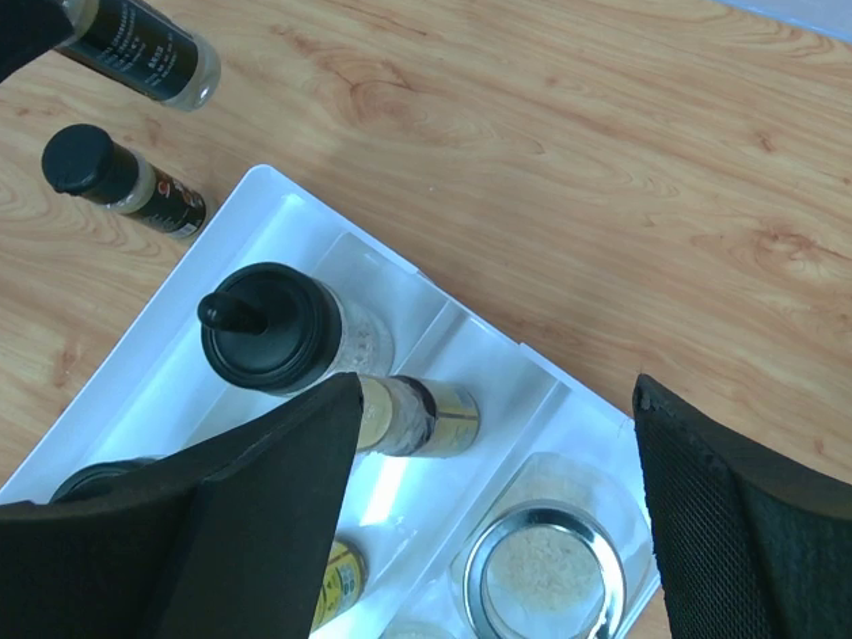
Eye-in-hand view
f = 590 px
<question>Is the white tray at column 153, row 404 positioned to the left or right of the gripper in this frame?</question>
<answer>left</answer>
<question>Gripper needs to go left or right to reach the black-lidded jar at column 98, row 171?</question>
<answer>left</answer>
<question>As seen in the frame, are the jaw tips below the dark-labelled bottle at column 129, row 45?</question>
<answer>yes</answer>
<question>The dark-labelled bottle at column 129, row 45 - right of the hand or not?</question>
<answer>no</answer>
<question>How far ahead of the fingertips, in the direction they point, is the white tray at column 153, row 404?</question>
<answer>12.2 centimetres</answer>
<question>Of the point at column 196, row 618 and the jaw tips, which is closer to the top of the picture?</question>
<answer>the jaw tips</answer>
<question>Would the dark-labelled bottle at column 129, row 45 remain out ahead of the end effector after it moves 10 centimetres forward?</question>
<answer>yes</answer>
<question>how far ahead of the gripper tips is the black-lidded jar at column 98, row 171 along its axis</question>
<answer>17.7 centimetres</answer>
